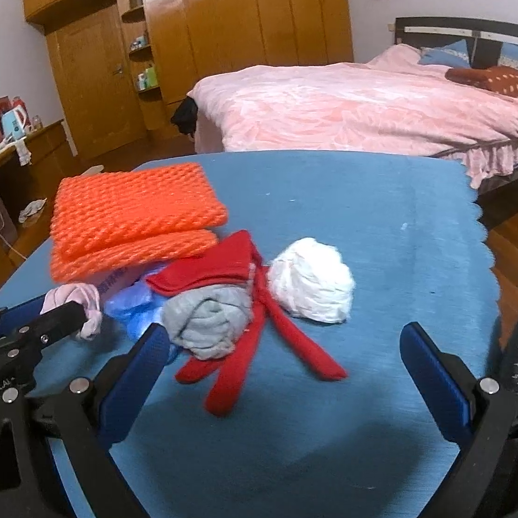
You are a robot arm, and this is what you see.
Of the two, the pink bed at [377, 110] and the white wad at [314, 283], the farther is the pink bed.
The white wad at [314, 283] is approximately 6.0 centimeters in width.
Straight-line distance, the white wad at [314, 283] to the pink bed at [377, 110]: 59.6 centimeters.
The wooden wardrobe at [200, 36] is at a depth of 220.9 centimeters.
